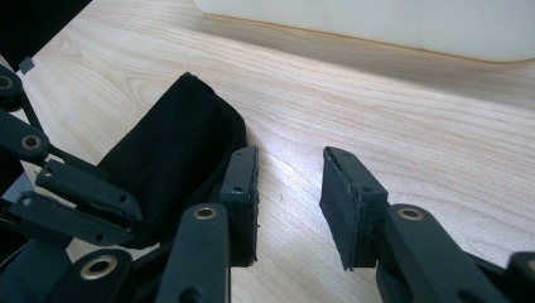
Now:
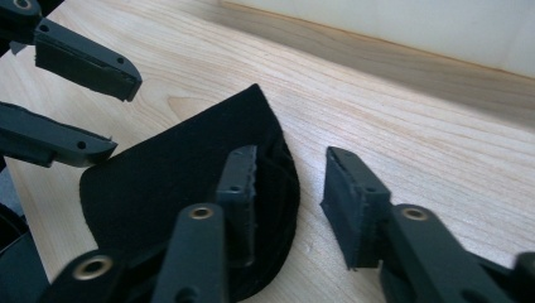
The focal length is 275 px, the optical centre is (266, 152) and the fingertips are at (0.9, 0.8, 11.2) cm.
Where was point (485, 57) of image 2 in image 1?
[408, 40]
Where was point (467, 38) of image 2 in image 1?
[393, 26]
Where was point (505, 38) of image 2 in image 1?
[417, 24]
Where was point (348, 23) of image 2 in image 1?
[309, 23]
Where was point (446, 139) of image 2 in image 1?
[383, 105]
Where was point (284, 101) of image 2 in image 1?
[259, 90]
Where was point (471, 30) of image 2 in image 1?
[394, 20]
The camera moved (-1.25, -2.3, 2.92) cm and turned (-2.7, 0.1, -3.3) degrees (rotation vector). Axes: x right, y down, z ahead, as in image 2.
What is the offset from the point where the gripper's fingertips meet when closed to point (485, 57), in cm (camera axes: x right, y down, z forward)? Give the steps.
Match in image 1: (408, 40)
Lens distortion: small
Corrected for the turn = (408, 40) rotated by (2.7, -0.1, 3.3) degrees = (417, 33)
Disparity in x = 417 − 485 = -68 px
Pixels from centre = 417 − 266 = 151 px
Depth = (focal length × move right − pixels from centre × move ahead) / disparity = (275 × (-1.25) − 151 × 2.92) / (-68) = (-343.75 − 440.92) / (-68) = -784.67 / (-68) = 11.5 cm
Right of the camera = (x − centre x) × depth / focal length = (485 − 266) × 11.5 / 275 = 9.2 cm
Down from the camera = (y − centre y) × depth / focal length = (57 − 152) × 11.5 / 275 = -4.0 cm
Offset = (right, down, depth) − fingertips = (9.2, -4.0, 11.5) − (0.9, 0.8, 11.2) = (8.3, -4.8, 0.3) cm
Between the fingers? no
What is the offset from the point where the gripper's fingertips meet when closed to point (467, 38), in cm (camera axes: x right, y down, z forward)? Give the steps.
Match in image 1: (393, 26)
Lens distortion: small
Corrected for the turn = (393, 26) rotated by (2.7, -0.1, 3.3) degrees = (403, 18)
Disparity in x = 403 − 467 = -64 px
Pixels from centre = 403 − 266 = 137 px
Depth = (focal length × move right − pixels from centre × move ahead) / disparity = (275 × (-1.25) − 137 × 2.92) / (-64) = (-343.75 − 400.04) / (-64) = -743.79 / (-64) = 11.6 cm
Right of the camera ≈ 8.6 cm
Down from the camera ≈ -4.9 cm
Offset = (right, down, depth) − fingertips = (8.6, -4.9, 11.6) − (0.9, 0.8, 11.2) = (7.7, -5.7, 0.4) cm
Between the fingers? no
